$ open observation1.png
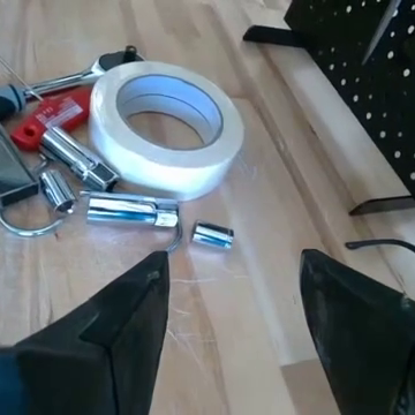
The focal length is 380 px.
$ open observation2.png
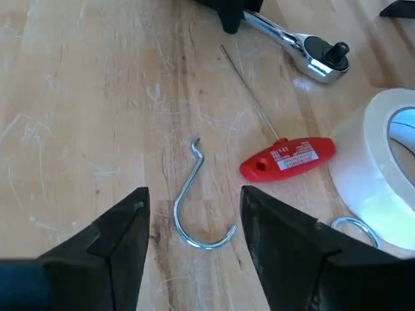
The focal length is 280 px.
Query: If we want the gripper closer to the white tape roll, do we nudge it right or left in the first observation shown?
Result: left
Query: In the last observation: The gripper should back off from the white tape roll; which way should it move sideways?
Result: left
